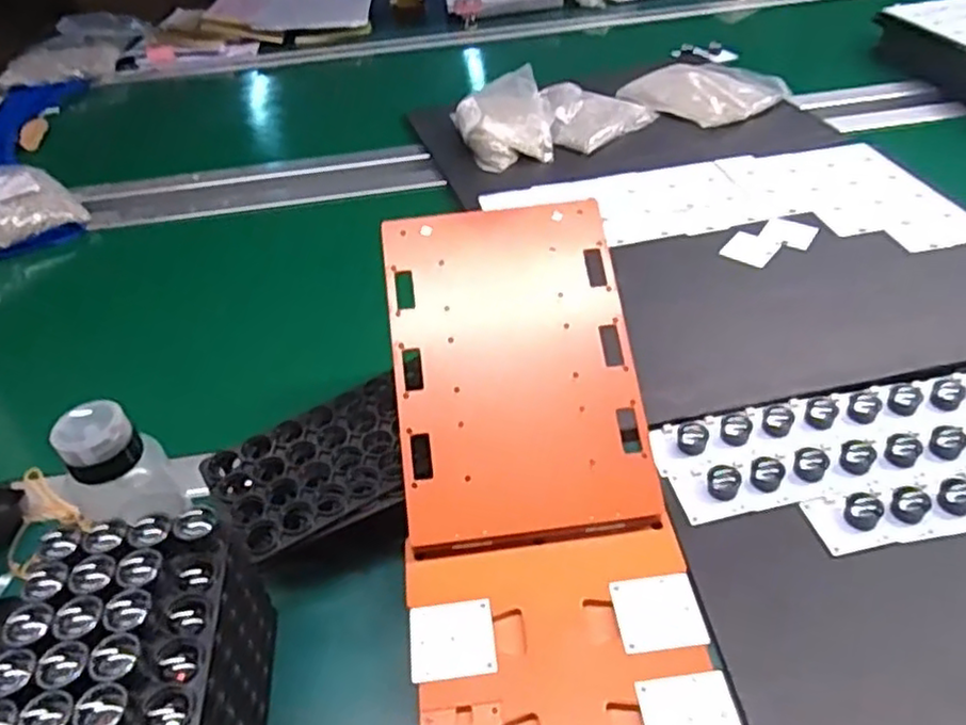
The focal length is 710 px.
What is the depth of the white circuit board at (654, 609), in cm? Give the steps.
Edges: (615, 619), (700, 608)
True span ≈ 4.9 cm
Span in the image = sqrt((700 - 615)^2 + (619 - 608)^2) = 86 px
Depth = focal length * true span / span in the image = 710 * 4.9 / 86 = 40.5 cm
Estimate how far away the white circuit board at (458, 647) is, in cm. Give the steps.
Edges: (409, 647), (494, 635)
True span ≈ 4.9 cm
Span in the image = sqrt((494 - 409)^2 + (647 - 635)^2) = 86 px
Depth = focal length * true span / span in the image = 710 * 4.9 / 86 = 40.5 cm
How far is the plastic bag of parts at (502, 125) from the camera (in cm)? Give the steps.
Edges: (507, 72), (547, 162)
True span ≈ 12.9 cm
Span in the image = sqrt((547 - 507)^2 + (162 - 72)^2) = 98 px
Depth = focal length * true span / span in the image = 710 * 12.9 / 98 = 93.5 cm
